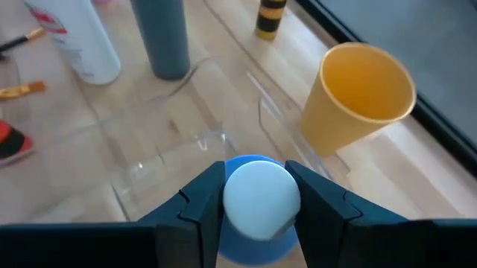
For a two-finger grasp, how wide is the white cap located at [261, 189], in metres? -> 0.027 m
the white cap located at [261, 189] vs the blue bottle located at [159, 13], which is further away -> the blue bottle
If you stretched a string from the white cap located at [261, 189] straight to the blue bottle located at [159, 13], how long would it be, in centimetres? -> 20.4 cm
